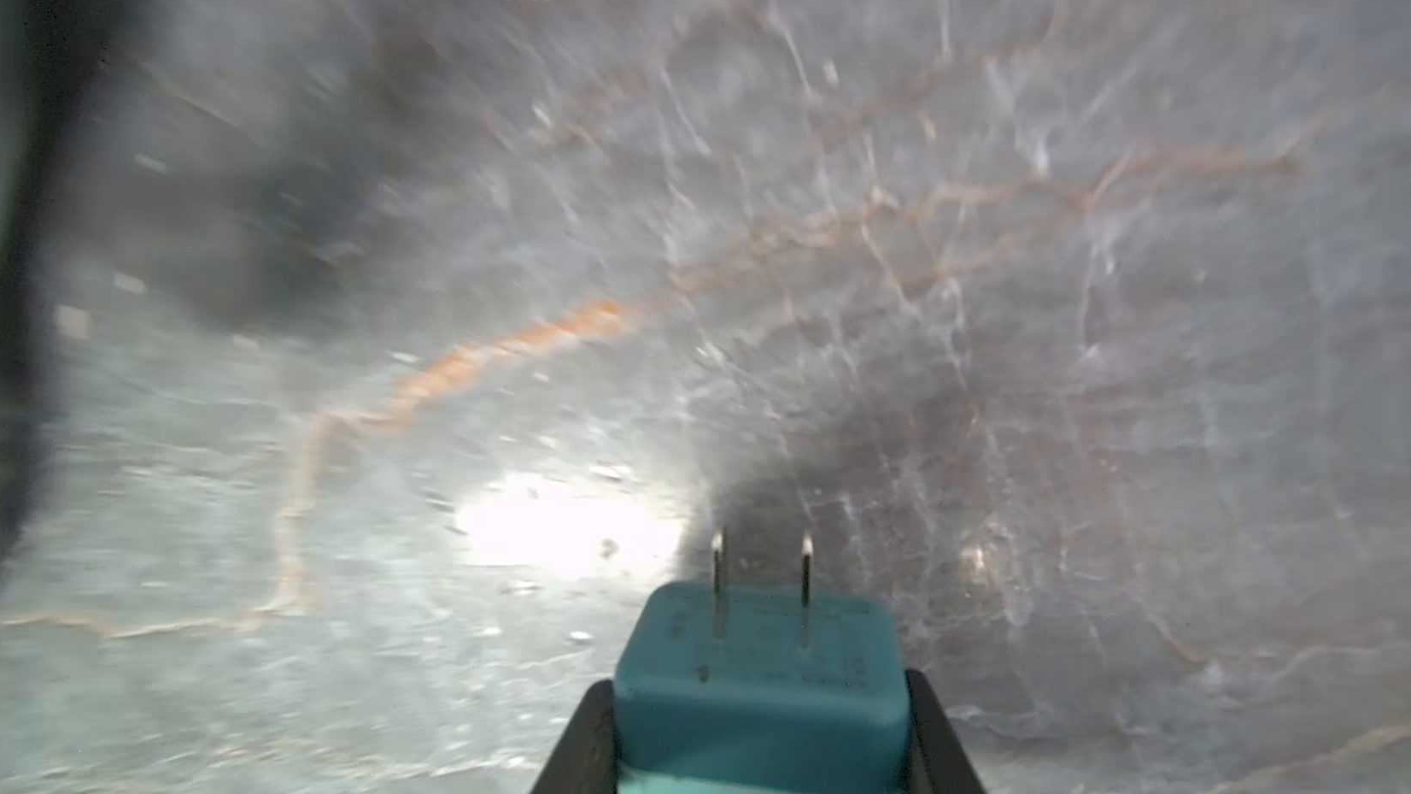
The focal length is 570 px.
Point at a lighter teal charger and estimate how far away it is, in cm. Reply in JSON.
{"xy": [762, 679], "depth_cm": 7.8}
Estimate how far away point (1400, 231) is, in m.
0.088
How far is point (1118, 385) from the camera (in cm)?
9.8
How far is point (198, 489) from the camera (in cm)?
13.4
